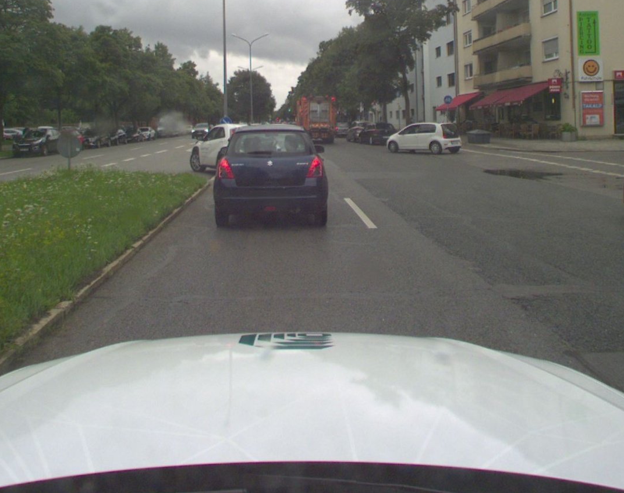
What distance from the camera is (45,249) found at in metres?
5.54

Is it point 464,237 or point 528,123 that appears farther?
point 528,123

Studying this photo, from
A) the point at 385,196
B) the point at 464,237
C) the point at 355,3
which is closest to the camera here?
the point at 464,237

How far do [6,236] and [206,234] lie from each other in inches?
102

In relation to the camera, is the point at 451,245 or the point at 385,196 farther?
the point at 385,196

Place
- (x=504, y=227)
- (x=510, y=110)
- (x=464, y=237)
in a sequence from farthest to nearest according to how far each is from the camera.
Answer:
(x=510, y=110) > (x=504, y=227) > (x=464, y=237)

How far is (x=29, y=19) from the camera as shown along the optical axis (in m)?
31.2

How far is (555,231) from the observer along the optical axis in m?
7.98

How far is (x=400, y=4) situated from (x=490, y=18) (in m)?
11.1

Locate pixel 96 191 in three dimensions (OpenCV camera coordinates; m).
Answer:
(-4.03, -0.99, 10.29)

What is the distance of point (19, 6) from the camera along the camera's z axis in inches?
1210

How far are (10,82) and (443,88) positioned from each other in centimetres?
3798

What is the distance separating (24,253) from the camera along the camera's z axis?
529cm

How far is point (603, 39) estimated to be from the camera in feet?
98.9

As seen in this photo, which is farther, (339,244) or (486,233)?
(486,233)

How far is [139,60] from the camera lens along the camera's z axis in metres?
56.2

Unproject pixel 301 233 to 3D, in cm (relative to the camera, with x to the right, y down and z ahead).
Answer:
(-17, -20, 799)

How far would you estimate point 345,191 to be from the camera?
494 inches

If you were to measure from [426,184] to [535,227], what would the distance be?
230 inches

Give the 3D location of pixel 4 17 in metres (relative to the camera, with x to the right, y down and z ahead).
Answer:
(-18.32, -13.13, 30.43)

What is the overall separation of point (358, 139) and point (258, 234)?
110ft

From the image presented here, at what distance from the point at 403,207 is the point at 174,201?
13.1 feet

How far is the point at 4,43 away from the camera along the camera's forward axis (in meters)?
30.3
